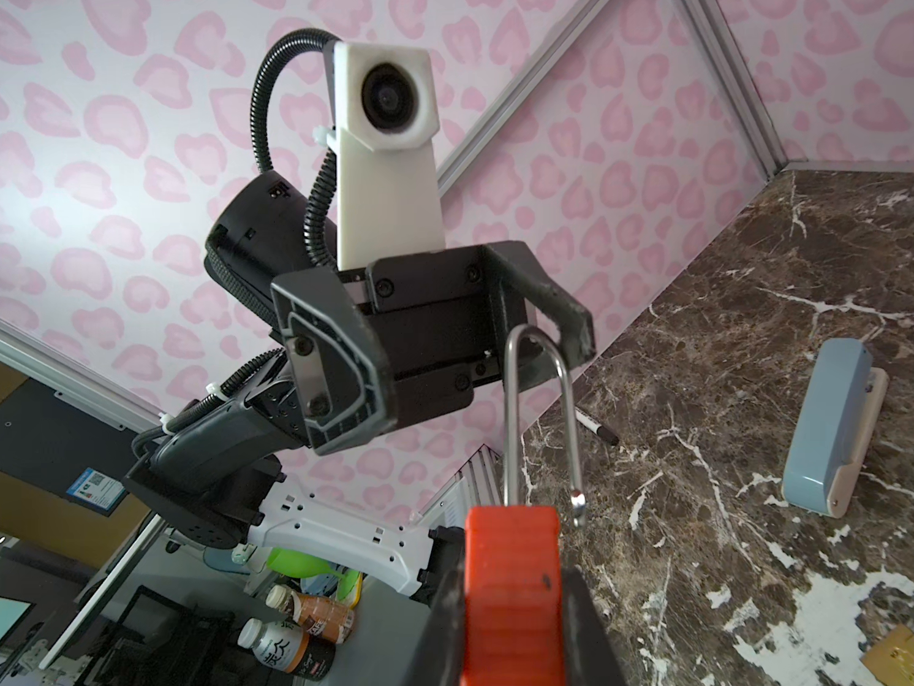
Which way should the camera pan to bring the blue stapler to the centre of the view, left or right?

right

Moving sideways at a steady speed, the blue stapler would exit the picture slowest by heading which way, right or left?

left

